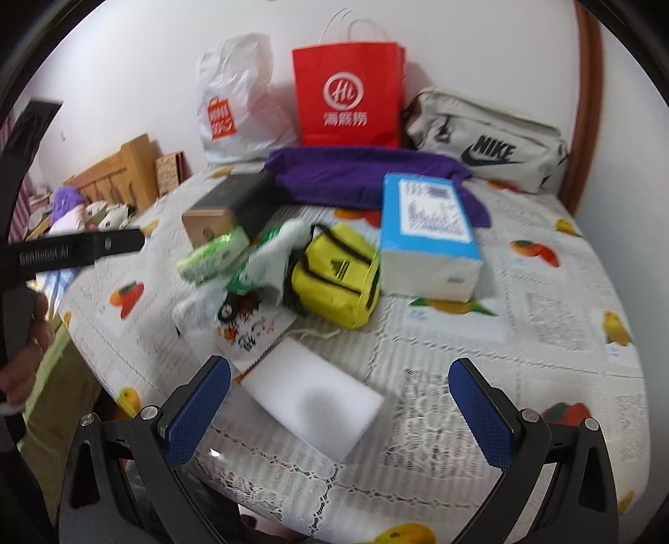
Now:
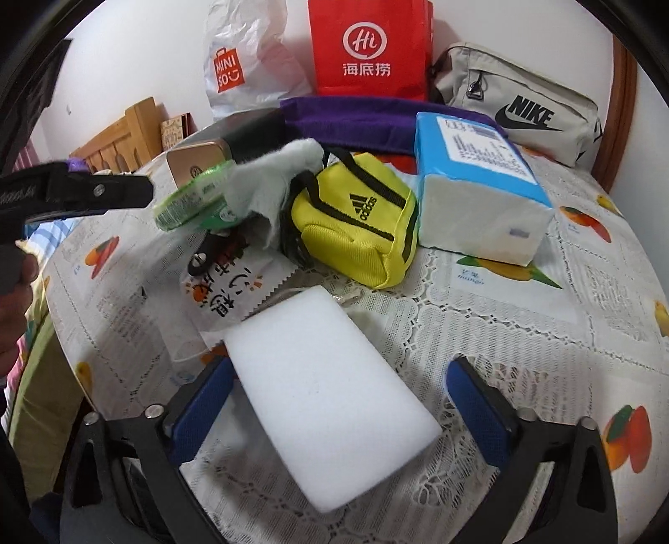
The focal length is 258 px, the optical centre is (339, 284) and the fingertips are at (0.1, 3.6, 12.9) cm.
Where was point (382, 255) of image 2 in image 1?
[351, 308]
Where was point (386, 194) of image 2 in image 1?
[357, 256]
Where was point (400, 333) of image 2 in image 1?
[366, 357]
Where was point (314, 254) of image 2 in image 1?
[307, 308]
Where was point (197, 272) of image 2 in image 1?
[226, 320]
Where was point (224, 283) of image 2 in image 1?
[247, 328]
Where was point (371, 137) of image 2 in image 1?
[348, 197]
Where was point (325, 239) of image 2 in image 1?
[314, 300]
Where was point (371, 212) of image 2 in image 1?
[346, 272]
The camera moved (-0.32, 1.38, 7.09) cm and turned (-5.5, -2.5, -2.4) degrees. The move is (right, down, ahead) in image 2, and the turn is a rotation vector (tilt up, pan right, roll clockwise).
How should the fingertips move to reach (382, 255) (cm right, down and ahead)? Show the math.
In image 1: (351, 308)
Lens distortion: small
Without the rotation = (351, 308) rotated by (5.5, 2.5, 2.4) degrees = (362, 284)
Parallax in y = 284 - 255 = 29 px
Pixels from centre = 284 - 284 = 0 px
Depth = (focal length × move down - pixels from centre × move ahead) / parallax = (258 × 1.38 - 0 × 7.09) / 29 = (356.04 - 0) / 29 = 356.04 / 29 = 12.3 cm
Right of the camera = (x - centre x) × depth / focal length = (382 - 339) × 12.3 / 258 = 2.0 cm
Down from the camera = (y - centre y) × depth / focal length = (255 - 284) × 12.3 / 258 = -1.4 cm
From the fingertips = (right, down, depth) - fingertips = (2.0, -1.4, 12.3) - (0.1, 3.6, 12.9) = (1.9, -5.0, -0.6) cm
Would closing now pinch that exact spot? no
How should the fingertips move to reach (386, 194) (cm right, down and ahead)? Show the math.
In image 1: (357, 256)
Lens distortion: too large to triangulate
Depth ≈ 17.0 cm
Right of the camera ≈ 3.2 cm
Down from the camera ≈ -6.2 cm
From the fingertips = (right, down, depth) - fingertips = (3.2, -6.2, 17.0) - (0.1, 3.6, 12.9) = (3.1, -9.8, 4.1) cm
Would closing now pinch that exact spot? no
